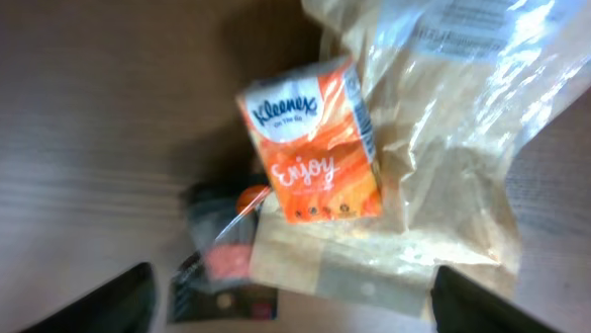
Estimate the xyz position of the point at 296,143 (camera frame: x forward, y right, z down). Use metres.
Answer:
(0.147, 0.000, -0.010)

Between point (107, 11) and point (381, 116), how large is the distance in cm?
15.0

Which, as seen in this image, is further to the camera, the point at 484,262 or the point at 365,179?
the point at 484,262

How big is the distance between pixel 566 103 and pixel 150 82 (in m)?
0.220

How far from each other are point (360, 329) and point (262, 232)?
142 mm

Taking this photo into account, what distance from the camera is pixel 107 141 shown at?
0.204m

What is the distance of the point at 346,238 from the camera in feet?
0.665

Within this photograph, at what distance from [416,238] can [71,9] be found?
220 mm

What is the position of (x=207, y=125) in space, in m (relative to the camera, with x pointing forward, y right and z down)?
(0.194, -0.052, -0.025)

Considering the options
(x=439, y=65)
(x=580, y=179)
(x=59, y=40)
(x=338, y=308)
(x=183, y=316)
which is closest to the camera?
(x=439, y=65)

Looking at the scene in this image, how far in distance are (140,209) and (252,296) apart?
10.3cm

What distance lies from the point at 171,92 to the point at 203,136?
0.031m

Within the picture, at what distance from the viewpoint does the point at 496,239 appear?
0.184 meters

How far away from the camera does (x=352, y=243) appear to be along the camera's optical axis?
205mm

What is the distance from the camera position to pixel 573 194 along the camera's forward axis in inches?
7.99

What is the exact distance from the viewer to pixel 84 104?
0.193 metres

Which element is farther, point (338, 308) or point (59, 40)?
point (338, 308)

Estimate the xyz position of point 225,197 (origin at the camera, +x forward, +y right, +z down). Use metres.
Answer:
(0.180, -0.038, 0.017)

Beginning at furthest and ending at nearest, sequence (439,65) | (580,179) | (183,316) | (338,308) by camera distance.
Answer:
1. (338,308)
2. (183,316)
3. (580,179)
4. (439,65)

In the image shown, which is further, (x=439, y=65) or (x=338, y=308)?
(x=338, y=308)

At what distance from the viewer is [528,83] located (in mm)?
147

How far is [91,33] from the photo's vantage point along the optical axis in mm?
173

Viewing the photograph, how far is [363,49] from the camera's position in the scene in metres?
0.136
